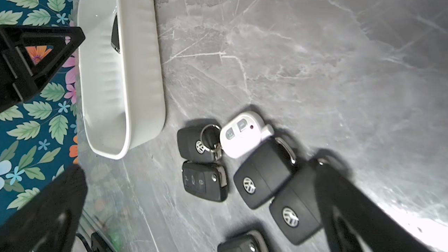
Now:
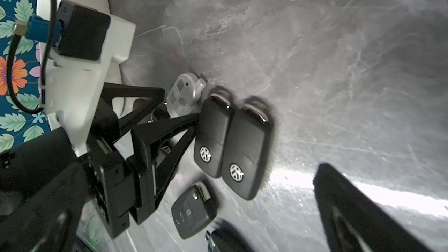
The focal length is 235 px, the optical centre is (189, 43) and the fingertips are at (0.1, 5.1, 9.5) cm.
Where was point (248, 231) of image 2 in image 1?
out of view
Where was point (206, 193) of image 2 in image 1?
[263, 247]
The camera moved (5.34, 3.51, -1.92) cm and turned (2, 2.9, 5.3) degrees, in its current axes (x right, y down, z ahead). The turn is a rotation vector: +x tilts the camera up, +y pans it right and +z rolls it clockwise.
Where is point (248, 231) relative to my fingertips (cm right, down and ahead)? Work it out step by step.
In image 1: out of view, so can't triangulate
Depth by eye ≈ 20.1 cm
Right of the camera ≈ 5.0 cm
Down from the camera ≈ 15.0 cm
Offset = (right, down, depth) − fingertips = (5.0, 15.0, 20.1) − (0.1, 5.1, 9.5) = (4.9, 9.9, 10.6) cm
If I closed now, would that point be between the fingertips? no
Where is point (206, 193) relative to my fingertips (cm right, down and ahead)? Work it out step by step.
In image 1: (263, 247)
Lens distortion: small
Corrected for the turn = (263, 247) rotated by (-2, -2.9, -5.3) degrees = (271, 251)
Parallax in x = 271 − 206 = 65 px
Pixels from centre = 271 − 189 = 82 px
Depth = (focal length × move right − pixels from centre × move ahead) ÷ parallax = (235 × 5.34 − 82 × (-1.92)) ÷ 65 = (1254.9 − (-157.44)) ÷ 65 = 1412.34 ÷ 65 = 21.7 cm
Right of the camera ≈ 1.5 cm
Down from the camera ≈ 12.9 cm
Offset = (right, down, depth) − fingertips = (1.5, 12.9, 21.7) − (0.1, 5.1, 9.5) = (1.4, 7.8, 12.2) cm
If I closed now, would that point be between the fingertips? no
